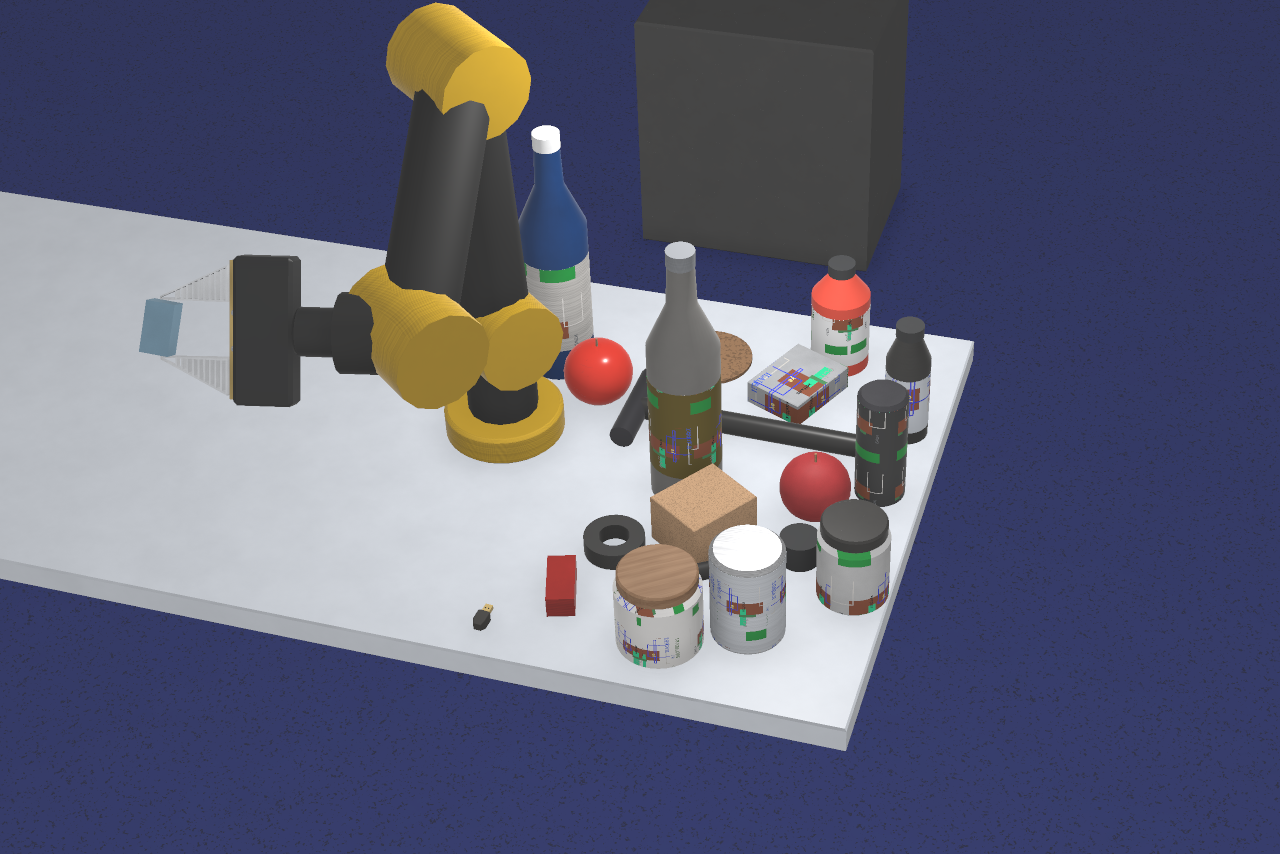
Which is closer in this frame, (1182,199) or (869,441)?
(869,441)

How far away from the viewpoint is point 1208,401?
3.697 m

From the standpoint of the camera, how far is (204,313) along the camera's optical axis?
264.4 cm

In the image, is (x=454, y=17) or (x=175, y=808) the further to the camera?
(x=175, y=808)

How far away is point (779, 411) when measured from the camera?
244.7cm

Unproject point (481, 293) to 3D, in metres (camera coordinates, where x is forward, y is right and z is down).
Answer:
(2.293, -0.163, -0.137)

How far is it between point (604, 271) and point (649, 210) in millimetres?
142

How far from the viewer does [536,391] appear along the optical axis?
95.22 inches

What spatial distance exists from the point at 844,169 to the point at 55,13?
6.463 ft

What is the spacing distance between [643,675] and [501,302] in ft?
1.391

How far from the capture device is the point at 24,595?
3433 mm

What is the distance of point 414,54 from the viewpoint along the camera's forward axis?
84.15 inches

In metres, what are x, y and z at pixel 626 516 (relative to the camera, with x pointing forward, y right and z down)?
(2.305, -0.014, 0.092)

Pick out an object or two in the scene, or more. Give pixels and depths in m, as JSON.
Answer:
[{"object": "plug", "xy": [482, 617], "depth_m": 2.205}, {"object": "bottle", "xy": [841, 315], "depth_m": 2.451}]

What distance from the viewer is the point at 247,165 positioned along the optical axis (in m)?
4.376

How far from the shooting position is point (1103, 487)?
3.538 metres

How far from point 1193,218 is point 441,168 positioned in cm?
235.6

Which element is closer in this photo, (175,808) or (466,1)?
(175,808)
